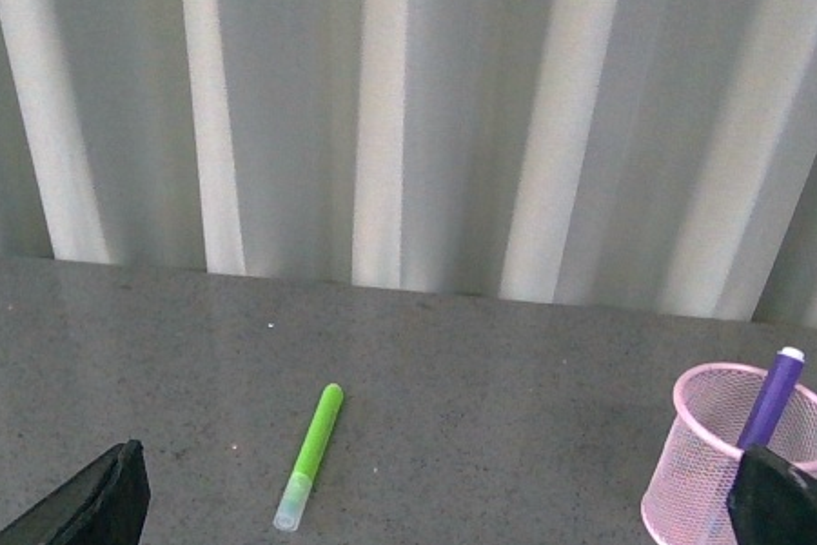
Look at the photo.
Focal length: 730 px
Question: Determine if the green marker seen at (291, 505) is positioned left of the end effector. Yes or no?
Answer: yes

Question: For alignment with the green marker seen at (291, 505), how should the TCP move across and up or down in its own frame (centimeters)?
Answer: 5.5 cm to the left / 25.1 cm down

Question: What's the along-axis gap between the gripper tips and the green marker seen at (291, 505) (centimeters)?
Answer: 25.1 cm

